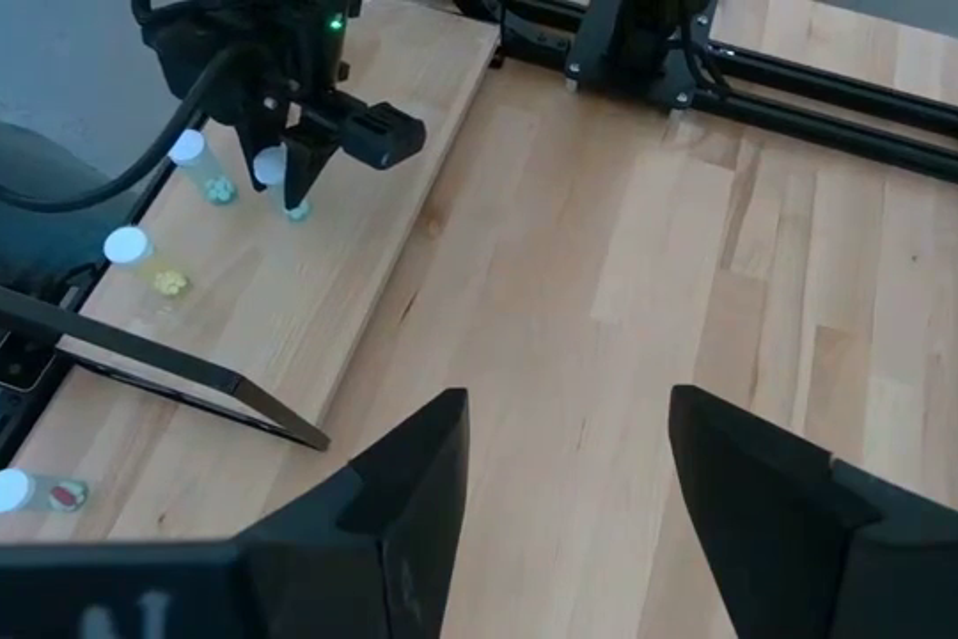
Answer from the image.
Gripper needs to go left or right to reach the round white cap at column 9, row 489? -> Left
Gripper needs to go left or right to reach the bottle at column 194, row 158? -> Left
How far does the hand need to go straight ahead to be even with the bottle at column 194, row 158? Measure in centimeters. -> Approximately 31.7 cm
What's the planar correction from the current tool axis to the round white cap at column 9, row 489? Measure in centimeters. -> Left 33.0 cm / down 16.9 cm
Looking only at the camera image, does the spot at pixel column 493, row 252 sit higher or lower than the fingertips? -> Higher
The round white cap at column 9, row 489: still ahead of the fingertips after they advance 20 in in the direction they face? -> No
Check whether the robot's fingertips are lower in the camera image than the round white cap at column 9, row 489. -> No
